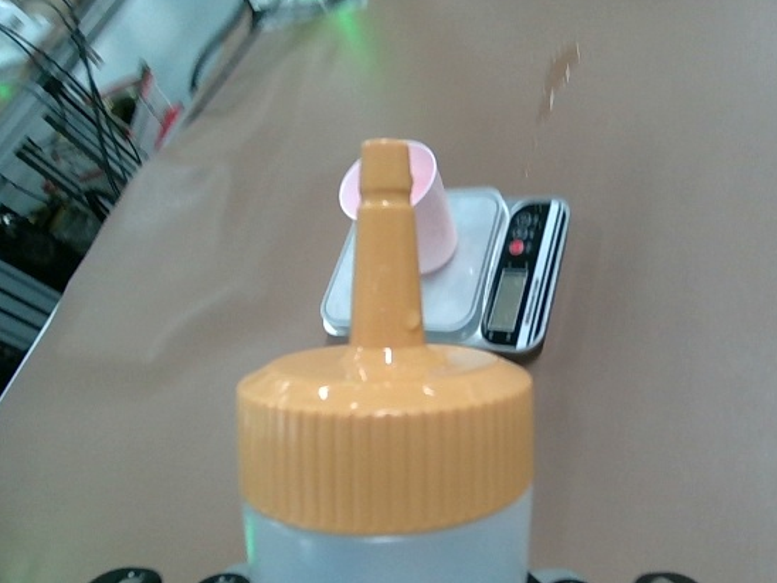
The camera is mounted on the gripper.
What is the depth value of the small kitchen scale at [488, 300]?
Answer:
441 millimetres
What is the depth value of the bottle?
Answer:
81 millimetres
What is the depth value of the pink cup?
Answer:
424 millimetres
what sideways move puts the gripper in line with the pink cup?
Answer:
right 7 millimetres
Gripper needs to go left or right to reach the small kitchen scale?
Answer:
right
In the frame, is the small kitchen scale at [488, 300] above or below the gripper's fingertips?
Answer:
above
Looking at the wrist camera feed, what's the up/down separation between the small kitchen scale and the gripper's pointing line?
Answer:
up 58 millimetres
